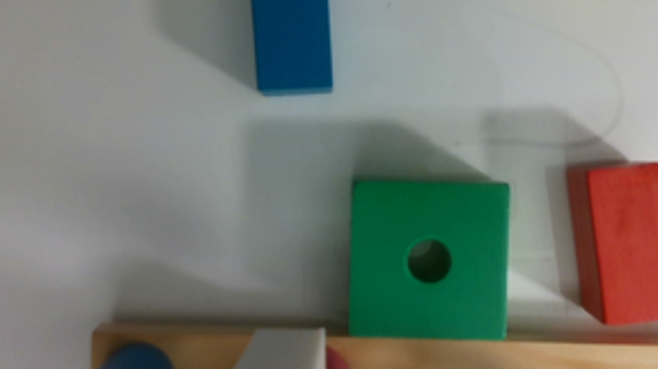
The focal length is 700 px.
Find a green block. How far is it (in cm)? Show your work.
Pixel: (461, 301)
Opposite edges: (427, 338), (431, 184)
Apparent size = √((431 − 427)² + (338 − 184)²) = 154 px
Physical size ≈ 5.8 cm
Distance from the camera = focal length × physical size ÷ apparent size = 700 × 5.8 ÷ 154 = 26.4 cm
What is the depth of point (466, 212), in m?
0.263
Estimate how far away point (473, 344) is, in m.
0.280
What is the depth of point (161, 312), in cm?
29.4
